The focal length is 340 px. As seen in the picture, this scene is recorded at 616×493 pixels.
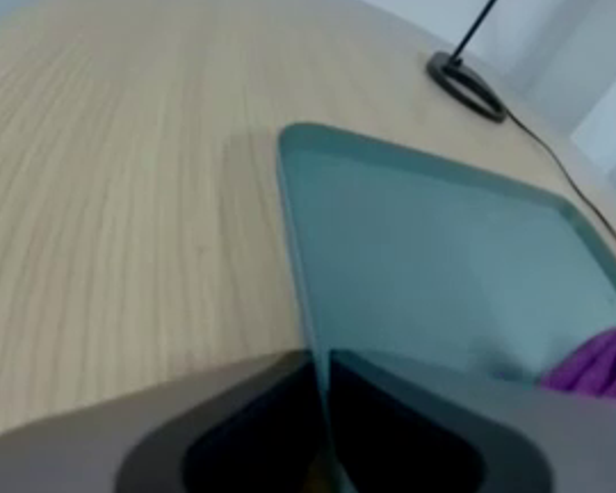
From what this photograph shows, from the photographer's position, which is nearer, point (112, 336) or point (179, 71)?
point (112, 336)

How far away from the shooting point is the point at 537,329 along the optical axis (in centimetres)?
17.5

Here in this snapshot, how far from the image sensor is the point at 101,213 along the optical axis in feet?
0.37

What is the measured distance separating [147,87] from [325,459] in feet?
0.65

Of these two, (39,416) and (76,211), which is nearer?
(39,416)

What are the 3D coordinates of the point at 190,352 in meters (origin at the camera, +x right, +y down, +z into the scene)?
(-0.035, 0.033, 0.100)

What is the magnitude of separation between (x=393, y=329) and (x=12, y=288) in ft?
0.47

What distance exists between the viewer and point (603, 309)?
8.32 inches

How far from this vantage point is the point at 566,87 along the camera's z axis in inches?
33.45

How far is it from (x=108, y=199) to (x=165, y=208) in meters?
0.02

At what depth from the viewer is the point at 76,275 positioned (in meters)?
0.10

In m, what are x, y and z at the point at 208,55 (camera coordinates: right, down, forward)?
(-0.074, -0.140, 0.224)

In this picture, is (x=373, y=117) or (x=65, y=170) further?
(x=373, y=117)

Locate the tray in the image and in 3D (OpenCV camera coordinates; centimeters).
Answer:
[468, 254], at (9.3, 0.6, 19.3)

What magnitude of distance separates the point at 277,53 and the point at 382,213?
0.626 ft

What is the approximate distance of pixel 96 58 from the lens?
0.16 m

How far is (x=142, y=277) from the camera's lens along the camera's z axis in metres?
0.11

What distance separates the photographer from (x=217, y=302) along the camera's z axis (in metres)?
0.12
